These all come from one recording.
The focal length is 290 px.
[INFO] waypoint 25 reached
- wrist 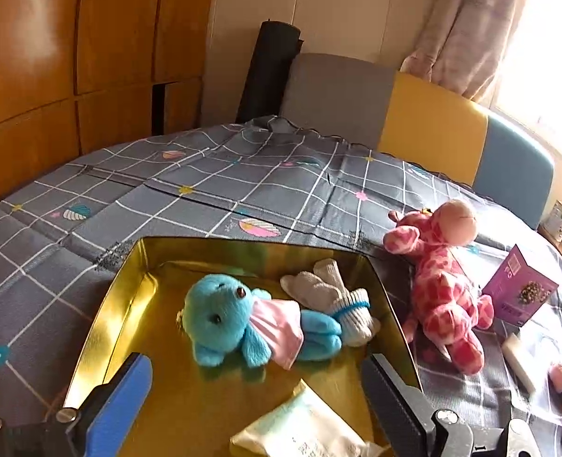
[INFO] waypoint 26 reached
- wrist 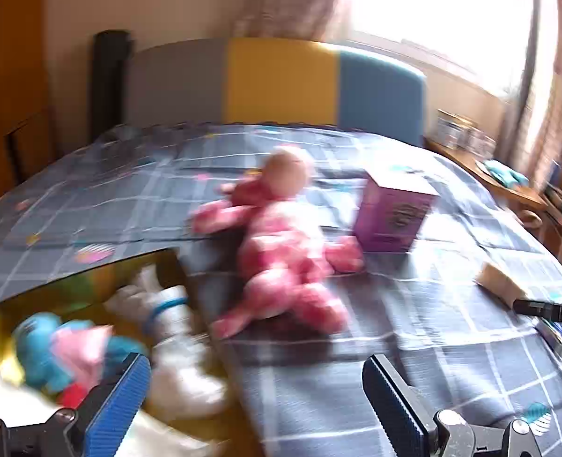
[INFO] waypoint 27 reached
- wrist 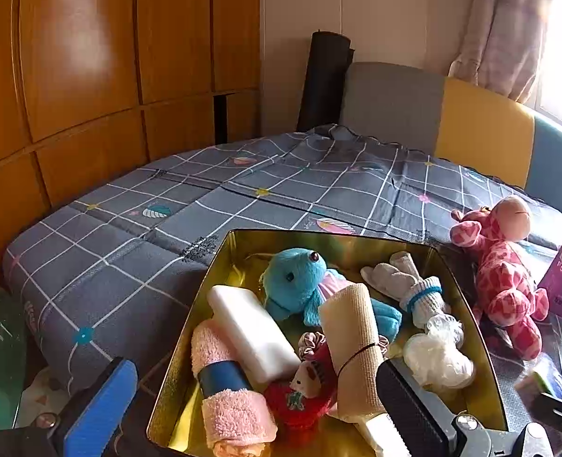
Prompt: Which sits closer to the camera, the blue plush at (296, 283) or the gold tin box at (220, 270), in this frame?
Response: the blue plush

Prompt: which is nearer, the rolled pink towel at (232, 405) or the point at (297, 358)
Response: the rolled pink towel at (232, 405)

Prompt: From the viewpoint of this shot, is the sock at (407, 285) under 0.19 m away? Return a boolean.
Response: false

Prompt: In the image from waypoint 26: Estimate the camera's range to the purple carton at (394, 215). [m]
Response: 0.397 m

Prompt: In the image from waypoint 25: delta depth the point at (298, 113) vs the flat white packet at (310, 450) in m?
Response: 0.840 m

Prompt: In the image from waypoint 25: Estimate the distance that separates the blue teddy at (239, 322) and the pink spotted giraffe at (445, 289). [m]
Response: 0.222 m

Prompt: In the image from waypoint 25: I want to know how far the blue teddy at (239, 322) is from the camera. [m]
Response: 0.223 m

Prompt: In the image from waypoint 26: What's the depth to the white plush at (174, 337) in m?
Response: 0.216 m

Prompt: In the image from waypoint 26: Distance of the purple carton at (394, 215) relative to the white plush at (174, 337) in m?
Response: 0.331 m

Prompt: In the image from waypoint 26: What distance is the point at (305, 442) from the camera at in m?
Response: 0.191 m

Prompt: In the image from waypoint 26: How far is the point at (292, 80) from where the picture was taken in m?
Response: 0.897 m

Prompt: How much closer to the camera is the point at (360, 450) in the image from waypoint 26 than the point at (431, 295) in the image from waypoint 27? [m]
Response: 0.085 m

